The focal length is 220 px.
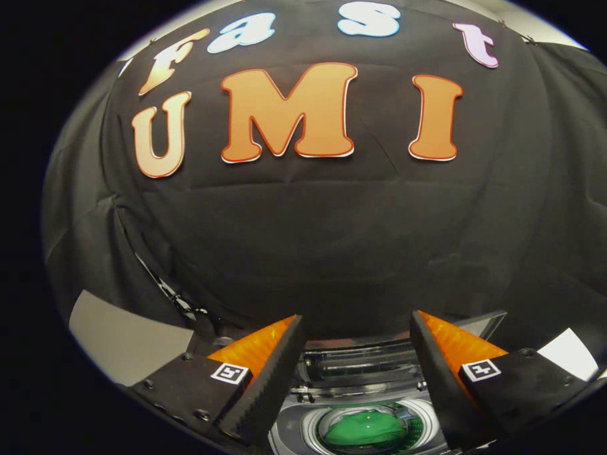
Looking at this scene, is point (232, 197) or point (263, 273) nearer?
point (232, 197)

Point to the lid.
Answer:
(359, 364)

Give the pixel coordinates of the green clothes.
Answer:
[367,429]

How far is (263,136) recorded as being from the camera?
1.845 ft

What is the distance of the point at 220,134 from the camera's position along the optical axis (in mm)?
571

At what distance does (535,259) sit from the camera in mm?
527

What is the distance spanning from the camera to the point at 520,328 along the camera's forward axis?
0.572 meters

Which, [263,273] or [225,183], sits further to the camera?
[263,273]

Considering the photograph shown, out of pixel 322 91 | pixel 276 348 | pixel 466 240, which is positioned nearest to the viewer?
pixel 276 348

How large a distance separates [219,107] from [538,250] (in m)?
1.335

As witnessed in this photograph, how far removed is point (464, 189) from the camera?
1.822ft

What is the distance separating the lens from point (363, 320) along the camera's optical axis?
83.4cm

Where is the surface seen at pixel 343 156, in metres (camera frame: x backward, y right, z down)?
(-0.566, 0.100, -0.224)

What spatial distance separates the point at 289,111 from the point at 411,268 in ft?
2.309

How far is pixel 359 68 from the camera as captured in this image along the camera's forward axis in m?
0.444

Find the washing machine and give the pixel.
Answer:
(289, 432)

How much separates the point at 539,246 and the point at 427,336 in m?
0.974

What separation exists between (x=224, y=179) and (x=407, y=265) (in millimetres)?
687

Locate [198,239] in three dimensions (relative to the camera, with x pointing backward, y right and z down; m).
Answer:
(-0.755, -0.395, 0.047)

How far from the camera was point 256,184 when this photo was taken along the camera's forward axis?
62.8 cm
